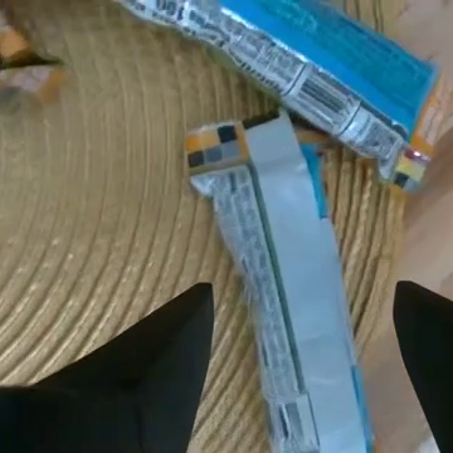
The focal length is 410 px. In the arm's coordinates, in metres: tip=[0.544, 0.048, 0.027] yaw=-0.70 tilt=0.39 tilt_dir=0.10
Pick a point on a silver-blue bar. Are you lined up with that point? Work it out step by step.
Silver-blue bar: at (285, 269)
Spot straight below the gripper: (301, 294)
Gap right in the picture ~ -0.005 m
Gap up in the picture ~ 0.006 m
Picture right, in the arm's axes = (cos(yaw), sin(yaw)) = (cos(-0.70), sin(-0.70)) = (0.765, -0.644)
Picture up, in the arm's axes = (-sin(yaw), cos(yaw)) = (0.644, 0.765)
Move = gap right * picture right + gap up * picture up = -0.005 * (0.765, -0.644) + 0.006 * (0.644, 0.765) = (0.000, 0.008) m
Goal = tip + move = (0.544, 0.048) + (0.000, 0.008) = (0.544, 0.056) m
Length of the move = sqrt(0.000**2 + 0.008**2) = 0.008 m
Lined up (within 0.02 m)? 0.008 < 0.02, so yes
